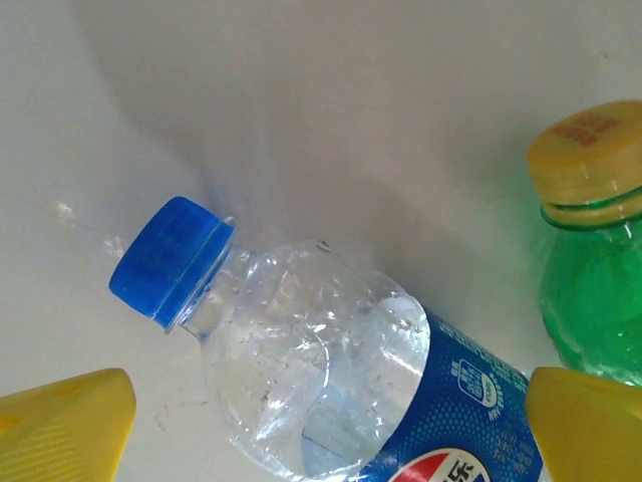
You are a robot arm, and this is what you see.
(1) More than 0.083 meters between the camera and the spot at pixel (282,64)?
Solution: yes
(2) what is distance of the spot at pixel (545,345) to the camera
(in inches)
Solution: 6.1 inches, roughly.
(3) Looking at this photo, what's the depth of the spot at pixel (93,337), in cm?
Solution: Maybe 12.5 centimeters.
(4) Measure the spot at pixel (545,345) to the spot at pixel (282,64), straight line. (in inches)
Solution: Roughly 5.6 inches in a straight line.
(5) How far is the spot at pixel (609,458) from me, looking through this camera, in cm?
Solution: Approximately 6.7 centimeters.
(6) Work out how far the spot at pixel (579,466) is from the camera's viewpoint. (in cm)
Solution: 7.5 centimeters or so.
